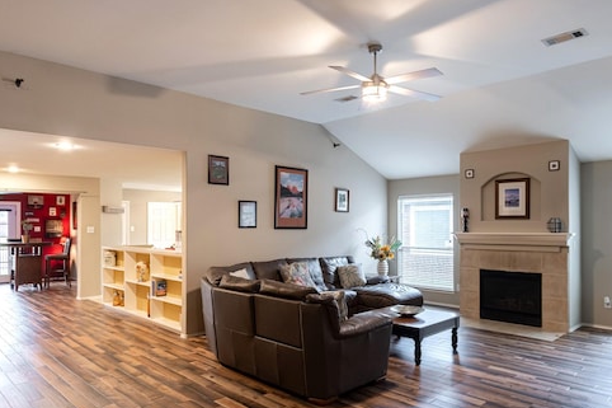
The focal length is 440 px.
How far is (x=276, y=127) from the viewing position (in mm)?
6499

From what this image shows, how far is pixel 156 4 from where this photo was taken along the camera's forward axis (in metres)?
3.25

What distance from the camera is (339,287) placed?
21.6ft

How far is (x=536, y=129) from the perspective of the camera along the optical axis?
225 inches

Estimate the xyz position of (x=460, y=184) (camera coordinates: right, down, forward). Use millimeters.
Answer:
(2475, -299, 6973)

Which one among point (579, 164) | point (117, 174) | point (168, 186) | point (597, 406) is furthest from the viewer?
point (168, 186)

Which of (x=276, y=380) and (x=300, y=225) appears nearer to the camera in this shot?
(x=276, y=380)

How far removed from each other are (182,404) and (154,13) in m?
2.98

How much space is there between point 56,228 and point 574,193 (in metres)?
12.1

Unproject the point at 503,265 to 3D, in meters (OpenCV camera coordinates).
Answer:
(2.88, 0.89, 6.26)

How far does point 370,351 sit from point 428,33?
8.83 ft

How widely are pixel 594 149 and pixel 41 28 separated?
6.37 metres

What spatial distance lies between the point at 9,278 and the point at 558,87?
41.7 ft

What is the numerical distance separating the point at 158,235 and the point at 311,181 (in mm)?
6160

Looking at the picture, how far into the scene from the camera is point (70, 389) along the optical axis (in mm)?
3664

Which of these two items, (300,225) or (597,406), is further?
(300,225)

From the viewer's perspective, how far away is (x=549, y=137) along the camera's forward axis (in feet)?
19.1

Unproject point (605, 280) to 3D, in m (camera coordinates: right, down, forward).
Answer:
(4.14, 1.06, 5.90)

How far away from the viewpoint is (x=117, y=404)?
11.0ft

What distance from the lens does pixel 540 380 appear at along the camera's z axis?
3839 millimetres

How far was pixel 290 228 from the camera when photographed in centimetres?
665

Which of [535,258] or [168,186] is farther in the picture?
[168,186]

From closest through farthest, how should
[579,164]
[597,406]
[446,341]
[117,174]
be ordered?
[597,406]
[446,341]
[579,164]
[117,174]
